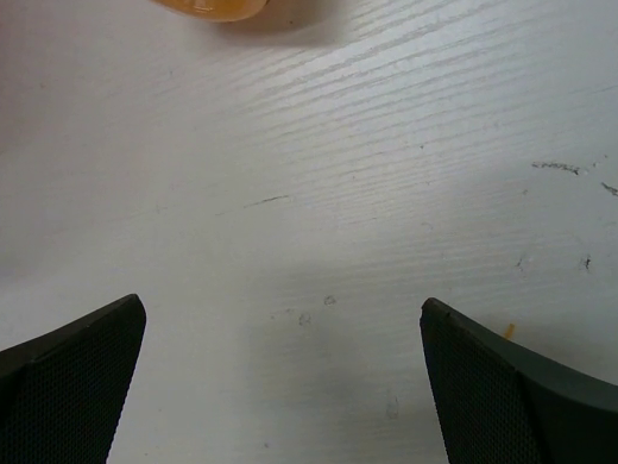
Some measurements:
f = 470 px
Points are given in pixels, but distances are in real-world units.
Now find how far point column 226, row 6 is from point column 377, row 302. roughly 13.0cm
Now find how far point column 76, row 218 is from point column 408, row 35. roughly 18.8cm
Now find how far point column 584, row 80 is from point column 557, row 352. roughly 9.9cm
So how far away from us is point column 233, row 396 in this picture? roughly 22.5cm
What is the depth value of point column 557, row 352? roughly 17.4cm
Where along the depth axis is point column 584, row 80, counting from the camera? roughly 16.4cm
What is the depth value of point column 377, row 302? roughly 19.6cm
